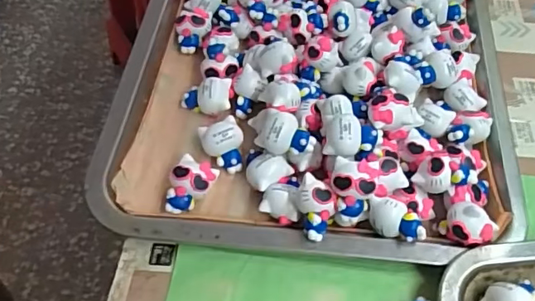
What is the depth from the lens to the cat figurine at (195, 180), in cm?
31.2
